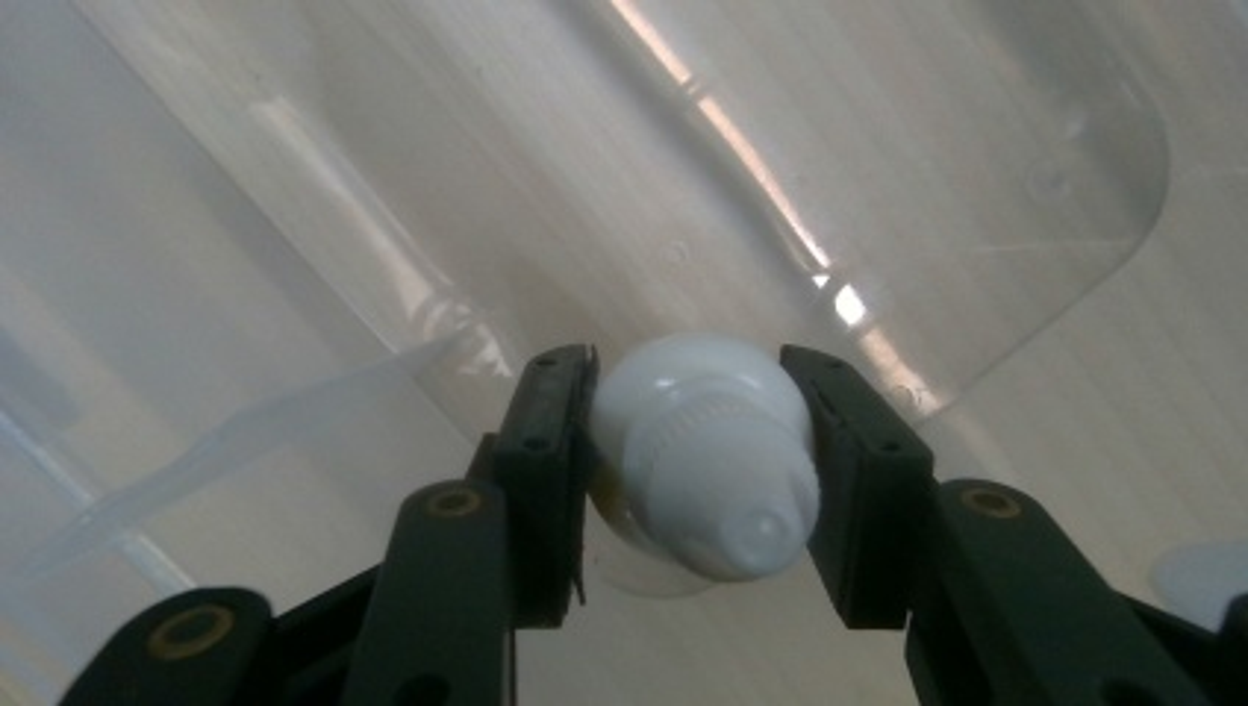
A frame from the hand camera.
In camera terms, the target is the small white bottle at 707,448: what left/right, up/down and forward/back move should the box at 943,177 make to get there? Left 6.9 cm / down 5.4 cm / back 8.3 cm
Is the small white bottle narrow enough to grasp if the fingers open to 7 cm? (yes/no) Yes
